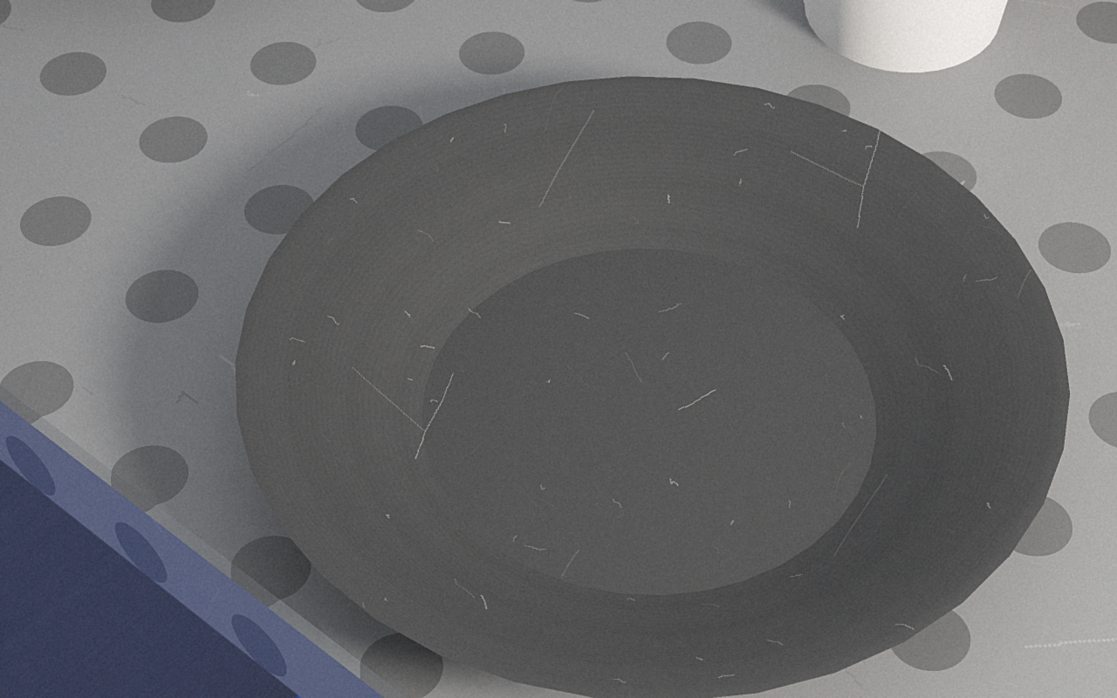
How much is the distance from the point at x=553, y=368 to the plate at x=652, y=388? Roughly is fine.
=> 2 cm
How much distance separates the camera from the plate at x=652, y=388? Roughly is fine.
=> 47 cm
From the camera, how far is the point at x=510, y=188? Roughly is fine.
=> 50 cm
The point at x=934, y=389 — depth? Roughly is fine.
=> 46 cm
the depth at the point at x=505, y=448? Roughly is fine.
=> 46 cm
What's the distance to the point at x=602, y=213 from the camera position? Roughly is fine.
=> 50 cm
